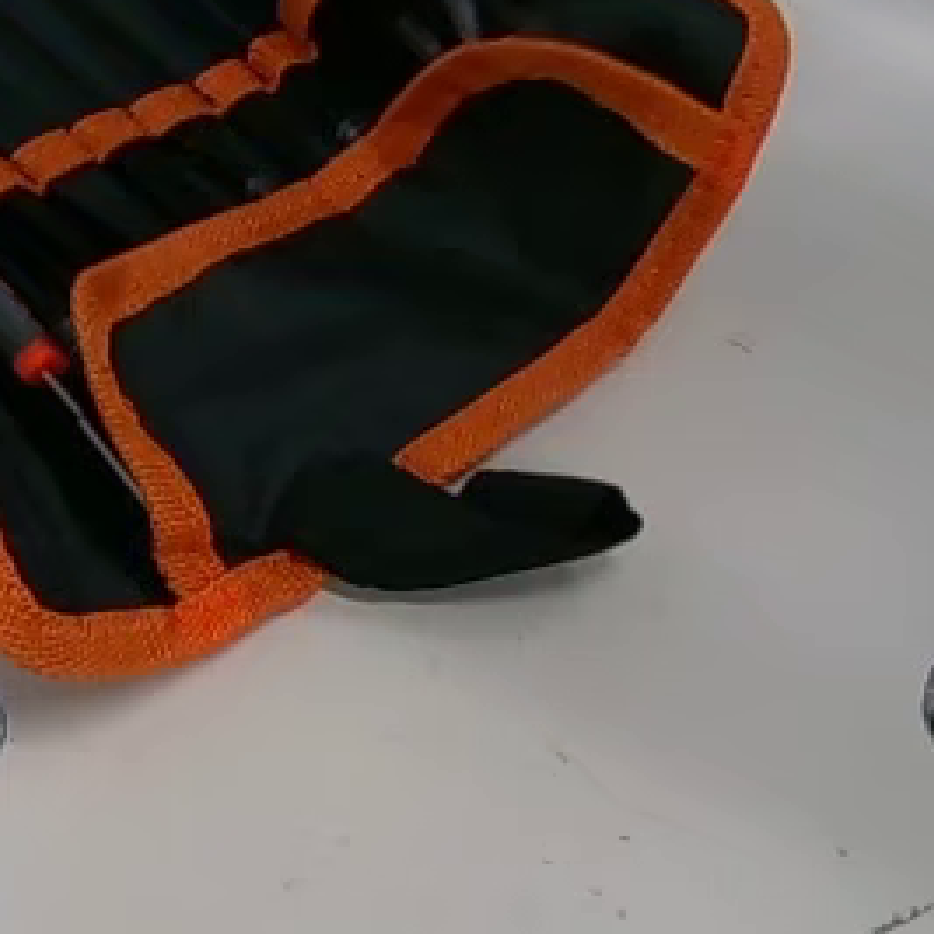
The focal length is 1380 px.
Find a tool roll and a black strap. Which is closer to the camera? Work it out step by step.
Tool roll: at (337, 201), depth ≈ 26.0 cm
Black strap: at (362, 515), depth ≈ 21.8 cm
Compare the depths: 21.8 < 26.0
Closer: black strap
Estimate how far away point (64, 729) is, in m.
0.197
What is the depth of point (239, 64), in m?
0.278
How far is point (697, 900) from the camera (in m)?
0.199
